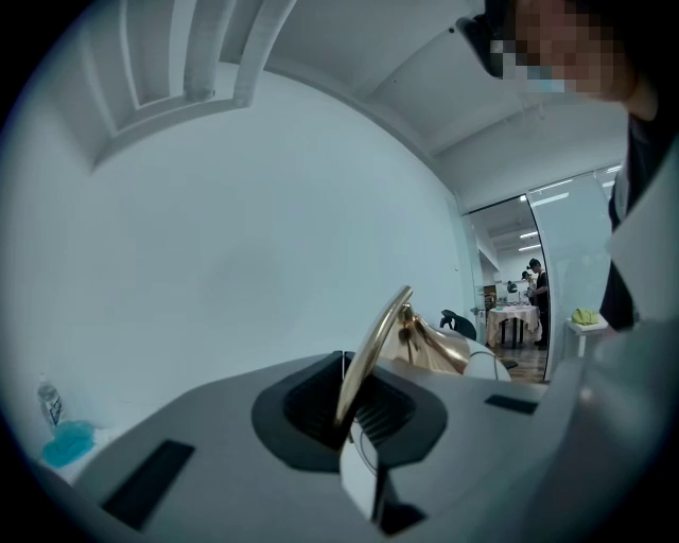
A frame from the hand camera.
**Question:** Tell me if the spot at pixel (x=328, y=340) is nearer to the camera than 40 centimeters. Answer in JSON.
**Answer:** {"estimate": false}

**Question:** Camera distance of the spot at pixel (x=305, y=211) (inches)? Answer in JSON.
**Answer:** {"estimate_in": 21.7}

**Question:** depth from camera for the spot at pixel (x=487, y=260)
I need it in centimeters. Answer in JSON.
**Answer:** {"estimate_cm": 358.5}

